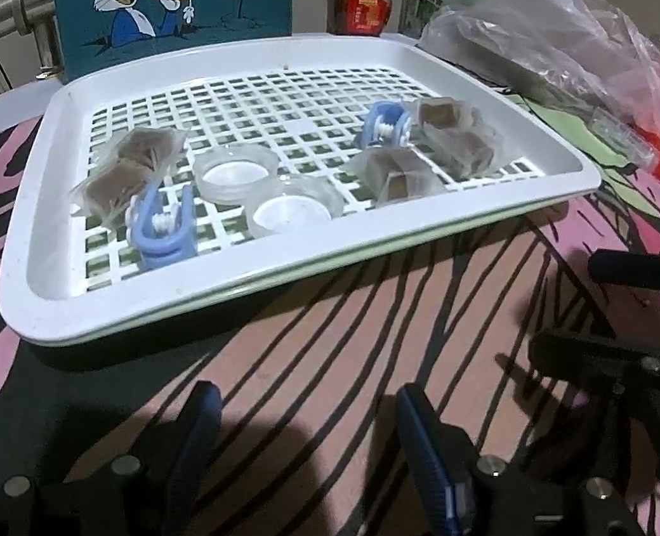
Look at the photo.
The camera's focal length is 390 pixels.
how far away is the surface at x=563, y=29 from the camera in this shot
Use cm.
32.0 centimeters
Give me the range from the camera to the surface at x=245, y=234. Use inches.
6.3 inches
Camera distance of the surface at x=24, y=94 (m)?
0.317 meters
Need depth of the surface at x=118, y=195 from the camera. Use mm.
148 millimeters
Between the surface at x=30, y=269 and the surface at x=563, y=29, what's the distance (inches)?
19.9 inches
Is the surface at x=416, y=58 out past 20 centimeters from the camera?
yes
